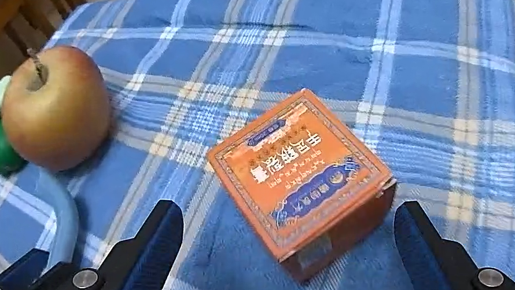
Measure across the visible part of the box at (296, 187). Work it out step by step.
Physical size ≈ 4.3 cm
Endpoints: (249, 221), (361, 142)
Apparent size = √((361 - 249)² + (221 - 142)²) = 137 px
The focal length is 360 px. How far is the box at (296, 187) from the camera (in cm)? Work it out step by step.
Depth = focal length × physical size / apparent size = 360 × 4.3 / 137 = 11.3 cm
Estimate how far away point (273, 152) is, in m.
0.116
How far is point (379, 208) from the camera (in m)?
0.116
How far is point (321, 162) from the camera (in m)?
0.111
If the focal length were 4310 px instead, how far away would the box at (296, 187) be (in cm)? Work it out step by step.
Depth = focal length × physical size / apparent size = 4310 × 4.3 / 137 = 135.3 cm
